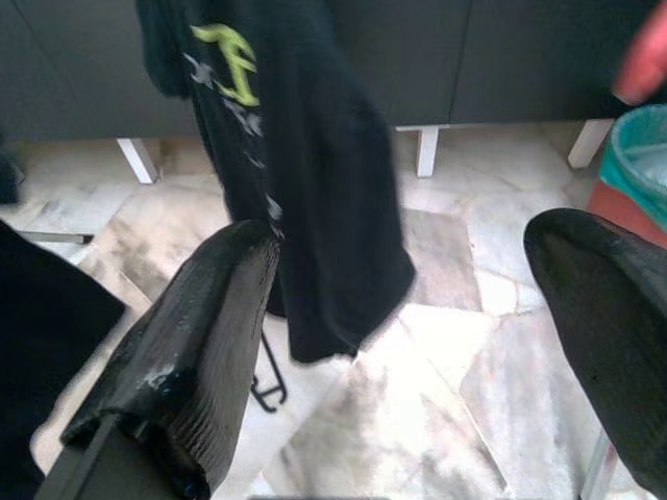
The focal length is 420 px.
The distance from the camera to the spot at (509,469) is 24.1 in.
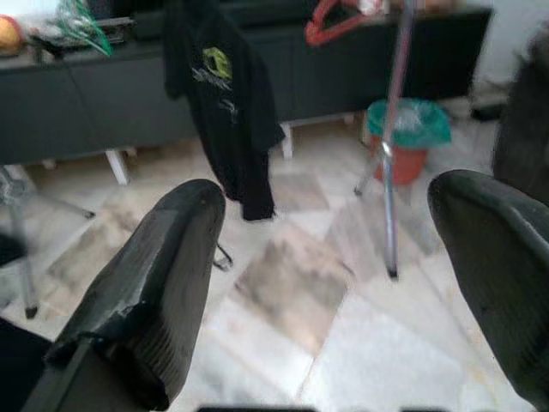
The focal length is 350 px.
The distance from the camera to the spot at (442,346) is 32.7 in.
